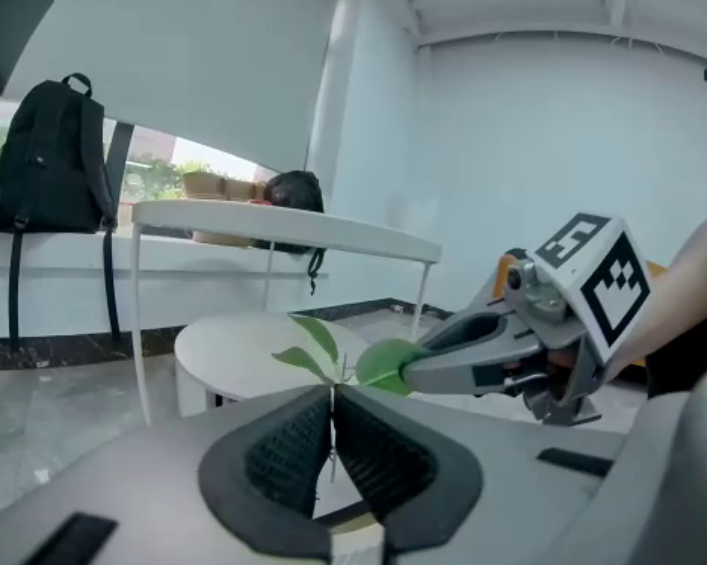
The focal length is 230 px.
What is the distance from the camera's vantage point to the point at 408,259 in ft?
0.906

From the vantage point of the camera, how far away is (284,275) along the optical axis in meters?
1.010

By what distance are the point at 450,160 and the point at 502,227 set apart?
71.5cm

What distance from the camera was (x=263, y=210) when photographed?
18.4 centimetres

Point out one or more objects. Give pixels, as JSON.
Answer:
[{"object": "sprig", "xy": [324, 345]}, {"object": "black backpack", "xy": [52, 177]}]

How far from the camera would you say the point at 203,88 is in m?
0.654

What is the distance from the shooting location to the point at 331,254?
1248 millimetres

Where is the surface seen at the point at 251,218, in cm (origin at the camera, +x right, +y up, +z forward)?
(-8.9, 5.6, 18.4)

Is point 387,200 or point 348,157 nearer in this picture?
point 348,157

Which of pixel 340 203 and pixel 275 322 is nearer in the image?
pixel 275 322

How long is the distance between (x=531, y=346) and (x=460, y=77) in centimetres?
268.0

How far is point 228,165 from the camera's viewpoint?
0.906m

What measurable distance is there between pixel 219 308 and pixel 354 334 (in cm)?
52.0

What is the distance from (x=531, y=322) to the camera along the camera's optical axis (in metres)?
0.146

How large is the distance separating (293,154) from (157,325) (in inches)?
42.05

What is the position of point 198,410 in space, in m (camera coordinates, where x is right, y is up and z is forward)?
(-0.264, -0.228, 0.321)

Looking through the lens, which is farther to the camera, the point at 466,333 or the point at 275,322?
the point at 275,322

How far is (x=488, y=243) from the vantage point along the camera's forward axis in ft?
5.566
